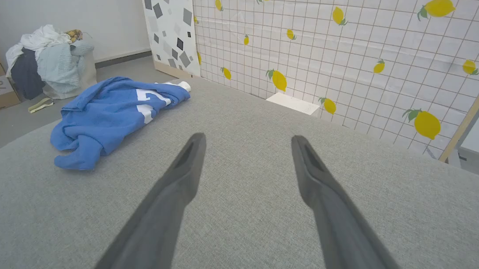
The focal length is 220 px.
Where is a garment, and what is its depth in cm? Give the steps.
Position in the image: (30, 84)
Opposite edges: (20, 56), (33, 97)
Apparent size = sqrt((33 - 20)^2 + (97 - 56)^2) = 43 px
Real size: about 22.1 cm
Depth = focal length * real size / apparent size = 220 * 22.1 / 43 = 113.1 cm
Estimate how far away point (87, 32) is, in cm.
149.4
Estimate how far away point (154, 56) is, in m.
1.50
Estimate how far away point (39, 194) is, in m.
0.26
